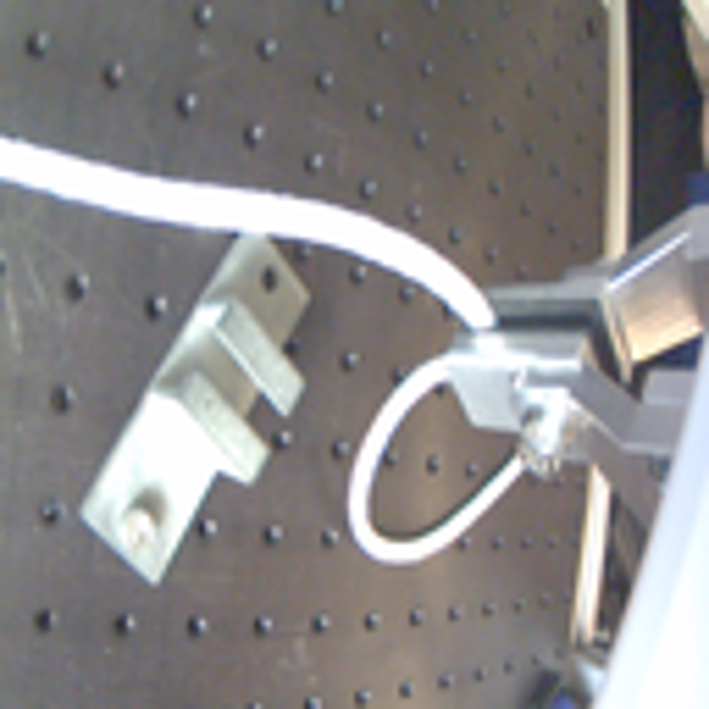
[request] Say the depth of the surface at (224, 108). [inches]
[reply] The depth is 7 in.
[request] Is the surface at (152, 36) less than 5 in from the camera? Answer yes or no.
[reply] no
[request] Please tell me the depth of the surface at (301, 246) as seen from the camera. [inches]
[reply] Somewhere near 8 in.
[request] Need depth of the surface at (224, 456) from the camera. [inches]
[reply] It's about 6 in away.
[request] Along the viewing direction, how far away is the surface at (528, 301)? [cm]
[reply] It's about 13 cm away.
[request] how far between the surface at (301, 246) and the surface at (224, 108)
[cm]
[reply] Looks like 5 cm.
